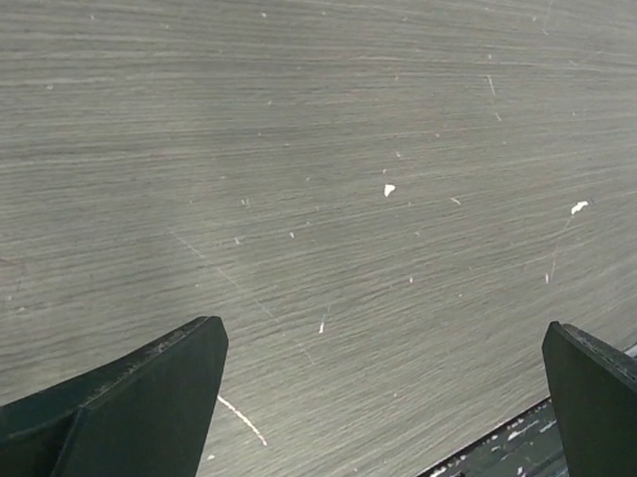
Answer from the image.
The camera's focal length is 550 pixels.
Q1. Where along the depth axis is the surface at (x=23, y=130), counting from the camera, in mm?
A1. 261 millimetres

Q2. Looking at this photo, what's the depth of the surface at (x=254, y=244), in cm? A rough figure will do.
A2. 31 centimetres

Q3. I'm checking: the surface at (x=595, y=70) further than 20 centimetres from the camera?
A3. yep

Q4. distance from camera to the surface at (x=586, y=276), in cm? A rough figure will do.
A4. 49 centimetres

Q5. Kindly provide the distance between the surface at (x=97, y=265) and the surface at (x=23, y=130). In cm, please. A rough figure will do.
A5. 7 centimetres

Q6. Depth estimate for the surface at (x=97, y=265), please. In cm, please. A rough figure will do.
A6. 27 centimetres

